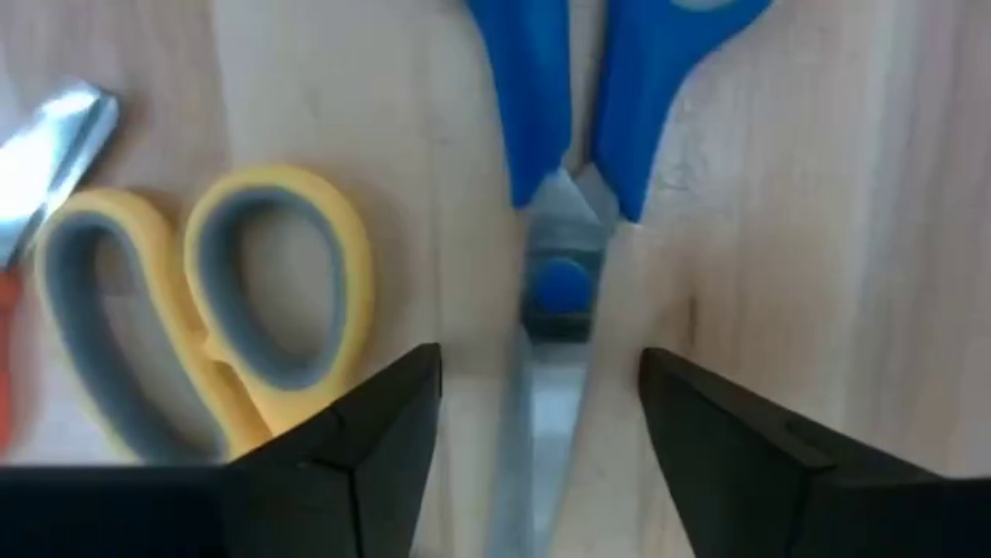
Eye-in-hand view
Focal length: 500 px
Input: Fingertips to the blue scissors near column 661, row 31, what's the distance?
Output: 6.8cm.
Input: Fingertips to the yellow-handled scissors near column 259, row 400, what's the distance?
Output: 6.0cm.
